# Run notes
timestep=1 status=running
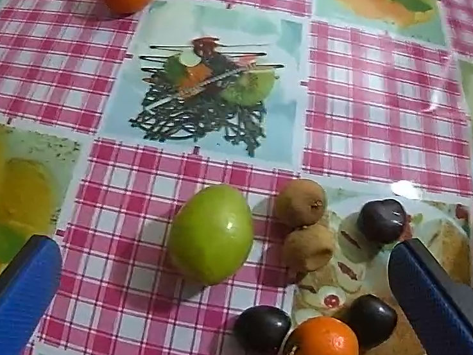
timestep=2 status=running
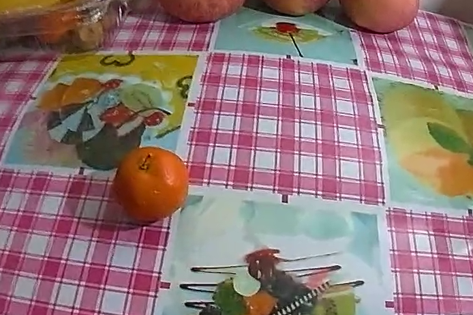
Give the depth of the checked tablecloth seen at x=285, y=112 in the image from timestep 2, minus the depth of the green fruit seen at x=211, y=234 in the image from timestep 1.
102 millimetres

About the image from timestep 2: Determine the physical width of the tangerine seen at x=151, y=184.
around 39 millimetres

